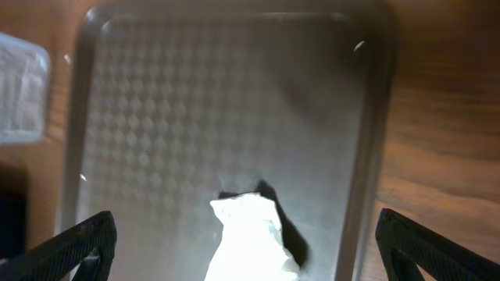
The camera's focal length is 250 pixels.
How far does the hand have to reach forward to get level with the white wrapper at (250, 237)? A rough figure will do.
approx. 3 in
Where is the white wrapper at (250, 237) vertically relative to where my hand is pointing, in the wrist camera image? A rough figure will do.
3 in down
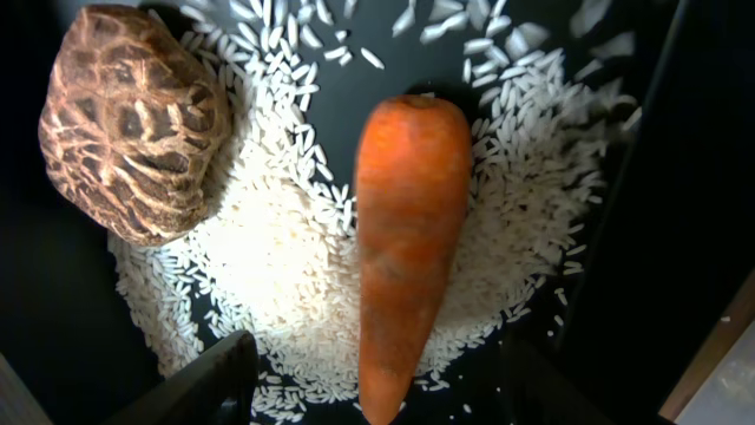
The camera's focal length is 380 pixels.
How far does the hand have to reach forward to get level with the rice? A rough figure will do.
approx. 2 in
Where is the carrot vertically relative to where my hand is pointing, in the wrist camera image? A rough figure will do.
1 in up
